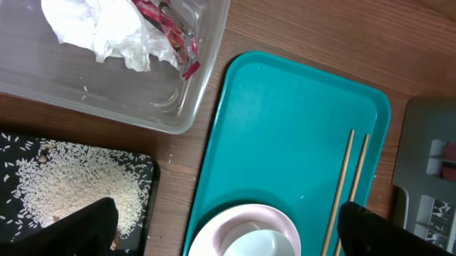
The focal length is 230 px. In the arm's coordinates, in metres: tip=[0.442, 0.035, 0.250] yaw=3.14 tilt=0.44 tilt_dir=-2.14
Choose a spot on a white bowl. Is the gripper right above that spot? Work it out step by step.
White bowl: at (261, 242)
Spot straight below the gripper: (185, 135)
Error right in the picture ≈ 0.123 m
Error up in the picture ≈ -0.183 m
Picture right, in the arm's axes = (cos(yaw), sin(yaw)) = (cos(3.14), sin(3.14)) = (-1.000, 0.002)
Picture up, in the arm's axes = (-sin(yaw), cos(yaw)) = (-0.002, -1.000)
Move = error right × picture right + error up × picture up = 0.123 × (-1.000, 0.002) + (-0.183) × (-0.002, -1.000) = (-0.123, 0.183) m
Target = tip + move = (0.442, 0.035) + (-0.123, 0.183) = (0.319, 0.218) m
Length of the move = √((-0.123)² + 0.183²) = 0.220 m
Lined up (within 0.02 m)? 0.220 ≥ 0.02, so no
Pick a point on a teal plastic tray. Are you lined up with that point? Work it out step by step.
Teal plastic tray: at (290, 111)
Spot straight below the gripper: (185, 135)
Error right in the picture ≈ 0.167 m
Error up in the picture ≈ 0.037 m
Picture right, in the arm's axes = (cos(yaw), sin(yaw)) = (cos(3.14), sin(3.14)) = (-1.000, 0.002)
Picture up, in the arm's axes = (-sin(yaw), cos(yaw)) = (-0.002, -1.000)
Move = error right × picture right + error up × picture up = 0.167 × (-1.000, 0.002) + 0.037 × (-0.002, -1.000) = (-0.167, -0.037) m
Target = tip + move = (0.442, 0.035) + (-0.167, -0.037) = (0.275, -0.002) m
Length of the move = √((-0.167)² + (-0.037)²) = 0.171 m
Lined up (within 0.02 m)? 0.171 ≥ 0.02, so no
